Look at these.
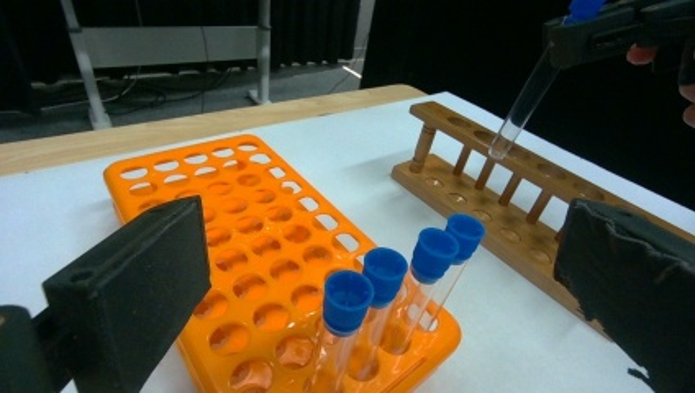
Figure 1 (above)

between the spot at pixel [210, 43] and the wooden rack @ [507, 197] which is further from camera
the spot at pixel [210, 43]
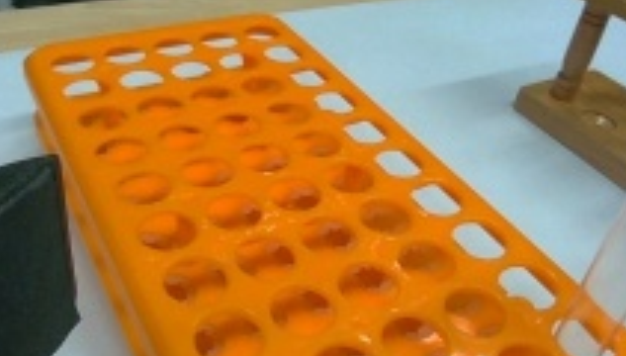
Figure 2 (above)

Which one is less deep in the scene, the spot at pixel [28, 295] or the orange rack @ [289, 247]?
the spot at pixel [28, 295]
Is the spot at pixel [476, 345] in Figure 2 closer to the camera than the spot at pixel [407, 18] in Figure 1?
yes
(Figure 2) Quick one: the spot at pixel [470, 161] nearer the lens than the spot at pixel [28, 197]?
no
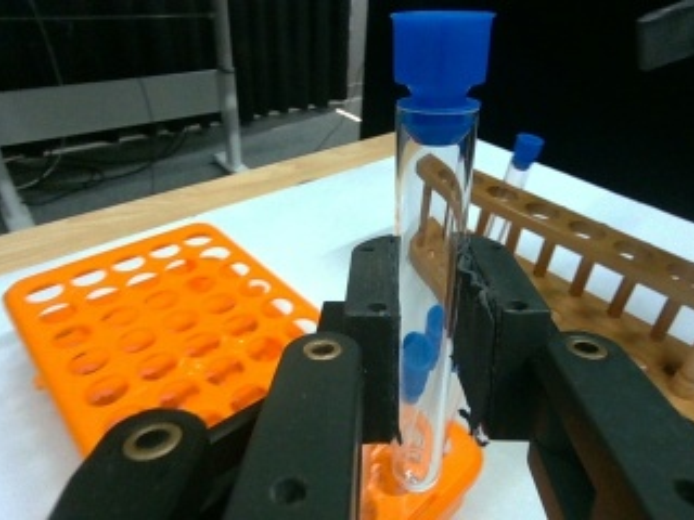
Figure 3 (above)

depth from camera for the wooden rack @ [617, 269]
25.6 cm
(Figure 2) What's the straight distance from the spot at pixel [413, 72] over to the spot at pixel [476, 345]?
24.9 cm
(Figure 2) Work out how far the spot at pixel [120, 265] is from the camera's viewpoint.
19.1 cm
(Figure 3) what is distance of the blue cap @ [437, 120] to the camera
6.9 cm
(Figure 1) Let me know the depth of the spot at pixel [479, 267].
30.3 cm
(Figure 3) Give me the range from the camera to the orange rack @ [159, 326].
25.1 cm
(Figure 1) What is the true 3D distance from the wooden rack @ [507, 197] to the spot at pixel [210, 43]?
164.2 cm
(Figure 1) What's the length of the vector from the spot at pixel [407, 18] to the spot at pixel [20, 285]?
145.7 cm
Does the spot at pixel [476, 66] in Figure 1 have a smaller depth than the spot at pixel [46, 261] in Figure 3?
no
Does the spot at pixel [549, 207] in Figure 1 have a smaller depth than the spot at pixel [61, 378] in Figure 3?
no
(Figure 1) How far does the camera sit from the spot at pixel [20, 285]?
22.5 cm
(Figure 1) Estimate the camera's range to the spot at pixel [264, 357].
16.4 cm
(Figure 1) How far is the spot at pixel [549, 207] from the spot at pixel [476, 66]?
95.8 cm
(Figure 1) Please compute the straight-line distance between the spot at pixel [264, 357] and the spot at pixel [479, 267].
20.5 cm
